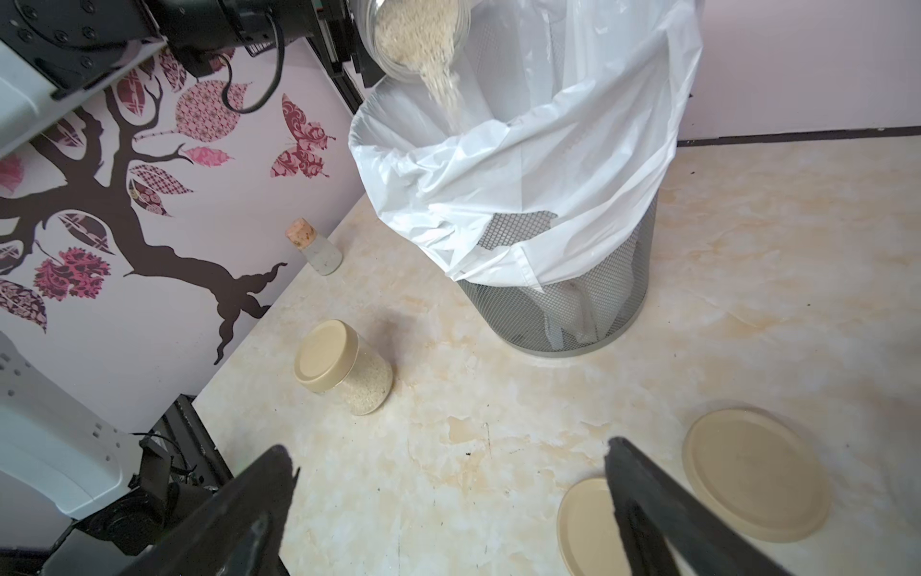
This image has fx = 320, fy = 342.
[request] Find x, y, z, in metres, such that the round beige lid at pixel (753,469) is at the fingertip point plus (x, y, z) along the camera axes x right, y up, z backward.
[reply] (0.236, -0.089, -0.156)
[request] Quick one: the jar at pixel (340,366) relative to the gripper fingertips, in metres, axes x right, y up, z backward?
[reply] (-0.127, -0.047, -0.281)
